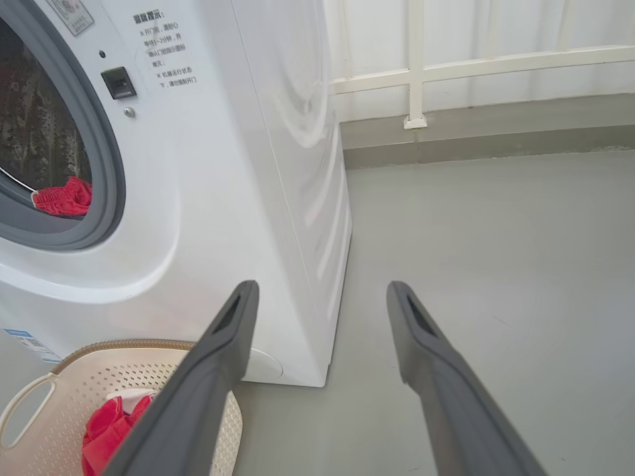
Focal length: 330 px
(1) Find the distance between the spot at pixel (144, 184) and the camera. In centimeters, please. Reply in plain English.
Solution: The spot at pixel (144, 184) is at a depth of 29.8 centimeters.
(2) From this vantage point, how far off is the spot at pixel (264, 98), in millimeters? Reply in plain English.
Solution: Measured from the camera, the spot at pixel (264, 98) is 274 millimeters away.
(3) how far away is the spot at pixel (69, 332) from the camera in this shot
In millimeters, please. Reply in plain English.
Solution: Relative to the camera, the spot at pixel (69, 332) sits at a depth of 485 millimeters.
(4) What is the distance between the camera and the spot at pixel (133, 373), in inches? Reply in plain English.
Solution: The z-distance from the camera to the spot at pixel (133, 373) is 18.9 inches.
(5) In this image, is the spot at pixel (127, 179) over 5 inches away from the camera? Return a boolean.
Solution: true
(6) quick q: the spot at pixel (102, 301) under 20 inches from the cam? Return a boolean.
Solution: true
